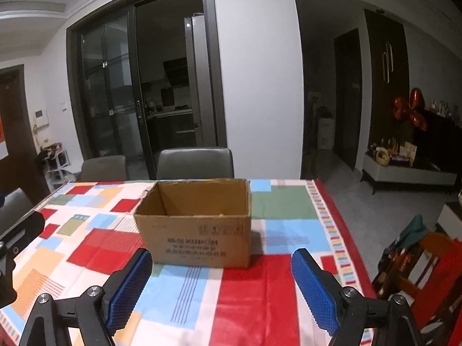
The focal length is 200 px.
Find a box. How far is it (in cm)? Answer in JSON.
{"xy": [189, 222], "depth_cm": 35.7}
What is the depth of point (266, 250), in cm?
45.9
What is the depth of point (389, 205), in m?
1.63
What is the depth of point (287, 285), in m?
0.36
